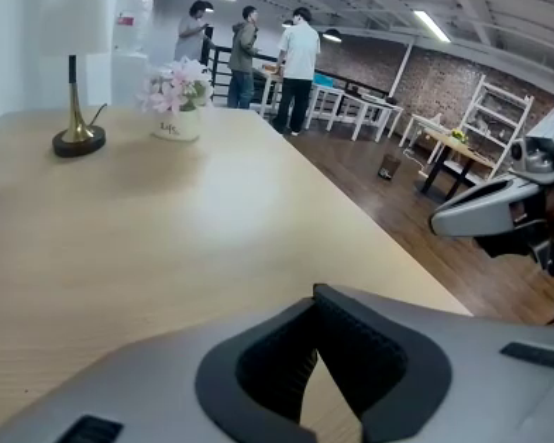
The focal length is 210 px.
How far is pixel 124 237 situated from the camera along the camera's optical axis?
0.282 meters

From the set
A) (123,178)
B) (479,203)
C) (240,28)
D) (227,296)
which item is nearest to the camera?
(479,203)

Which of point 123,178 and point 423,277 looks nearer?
point 423,277

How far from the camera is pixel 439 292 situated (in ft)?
0.997

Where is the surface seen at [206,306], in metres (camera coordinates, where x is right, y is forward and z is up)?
(-0.082, 0.245, -0.099)

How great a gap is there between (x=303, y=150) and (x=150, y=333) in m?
2.606

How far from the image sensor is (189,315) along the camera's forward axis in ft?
0.765

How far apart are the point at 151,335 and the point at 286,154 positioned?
516 mm

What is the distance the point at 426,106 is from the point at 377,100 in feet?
6.629

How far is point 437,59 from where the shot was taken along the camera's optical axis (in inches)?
120.52

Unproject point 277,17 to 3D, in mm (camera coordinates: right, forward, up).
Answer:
(-231, 4418, 5747)

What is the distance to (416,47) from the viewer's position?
333.6 cm

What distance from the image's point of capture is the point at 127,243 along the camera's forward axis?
0.909 feet

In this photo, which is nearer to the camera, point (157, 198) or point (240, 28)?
point (157, 198)

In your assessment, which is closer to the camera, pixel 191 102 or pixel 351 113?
pixel 191 102

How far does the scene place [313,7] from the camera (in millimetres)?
4080

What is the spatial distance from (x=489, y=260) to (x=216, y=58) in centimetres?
439.5

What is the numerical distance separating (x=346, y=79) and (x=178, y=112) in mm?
4681

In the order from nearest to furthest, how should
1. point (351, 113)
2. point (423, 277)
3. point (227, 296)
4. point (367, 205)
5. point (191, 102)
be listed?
point (227, 296)
point (423, 277)
point (191, 102)
point (367, 205)
point (351, 113)

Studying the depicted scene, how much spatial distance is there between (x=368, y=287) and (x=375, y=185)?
2.217 m

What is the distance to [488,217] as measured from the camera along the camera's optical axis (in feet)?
0.432

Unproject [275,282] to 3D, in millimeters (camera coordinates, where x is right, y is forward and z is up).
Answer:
(-3, 286, -82)

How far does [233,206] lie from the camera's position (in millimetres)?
381
